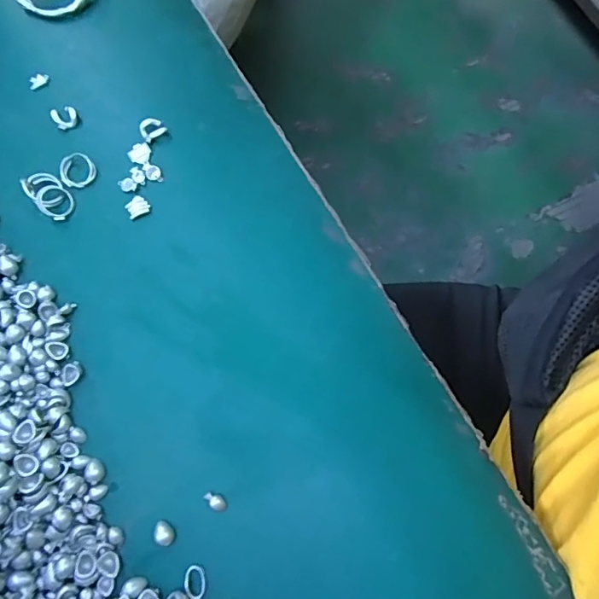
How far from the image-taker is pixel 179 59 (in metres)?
0.327

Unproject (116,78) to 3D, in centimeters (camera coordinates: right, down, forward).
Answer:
(-12.5, -15.1, 32.6)

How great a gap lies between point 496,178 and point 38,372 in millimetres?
1046

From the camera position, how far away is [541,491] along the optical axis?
27.0 centimetres

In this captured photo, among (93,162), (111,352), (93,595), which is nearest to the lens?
(93,595)

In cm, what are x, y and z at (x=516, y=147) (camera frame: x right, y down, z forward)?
(49.5, -34.7, 108.8)

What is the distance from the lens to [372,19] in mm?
1197

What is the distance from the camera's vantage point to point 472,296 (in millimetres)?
422

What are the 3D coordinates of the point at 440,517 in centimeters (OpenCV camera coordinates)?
(7.3, 11.2, 24.5)

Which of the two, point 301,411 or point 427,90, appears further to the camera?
point 427,90

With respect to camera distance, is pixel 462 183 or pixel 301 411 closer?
pixel 301 411

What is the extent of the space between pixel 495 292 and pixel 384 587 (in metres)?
0.273

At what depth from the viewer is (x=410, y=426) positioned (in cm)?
26.0

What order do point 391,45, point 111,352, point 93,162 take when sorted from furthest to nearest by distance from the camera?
point 391,45 → point 93,162 → point 111,352

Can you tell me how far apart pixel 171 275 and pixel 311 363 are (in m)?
0.098

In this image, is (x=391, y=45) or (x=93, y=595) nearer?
(x=93, y=595)

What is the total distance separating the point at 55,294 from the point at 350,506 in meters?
0.207

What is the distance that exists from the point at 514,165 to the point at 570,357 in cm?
90.7

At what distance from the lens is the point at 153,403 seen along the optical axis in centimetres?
26.6

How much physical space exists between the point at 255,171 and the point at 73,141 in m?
0.122

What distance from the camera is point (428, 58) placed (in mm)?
1155

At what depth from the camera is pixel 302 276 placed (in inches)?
11.14

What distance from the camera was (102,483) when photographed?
0.257 meters
